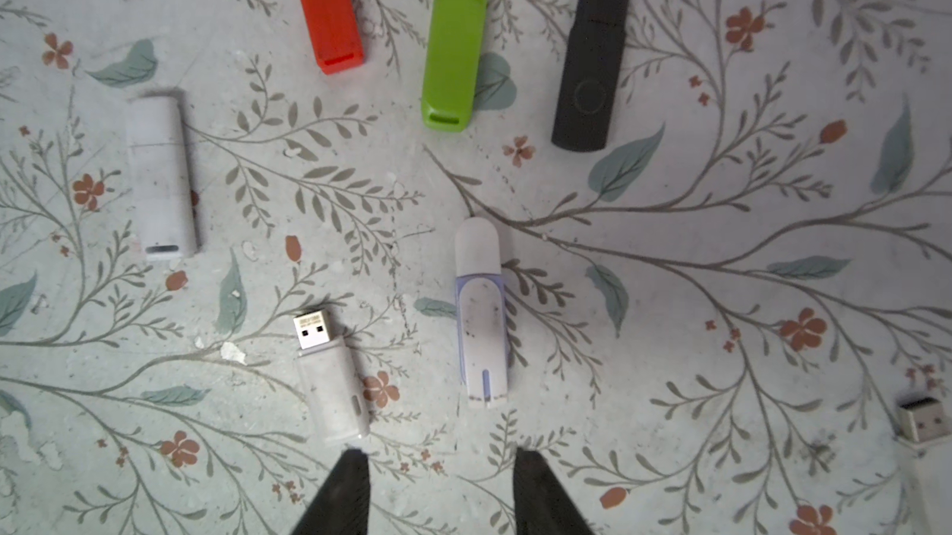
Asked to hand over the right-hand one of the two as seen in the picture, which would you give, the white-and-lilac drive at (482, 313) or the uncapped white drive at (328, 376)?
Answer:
The white-and-lilac drive
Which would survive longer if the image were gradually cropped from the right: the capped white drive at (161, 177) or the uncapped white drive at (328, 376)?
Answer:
The capped white drive
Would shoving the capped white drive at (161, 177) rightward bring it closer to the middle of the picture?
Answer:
Yes
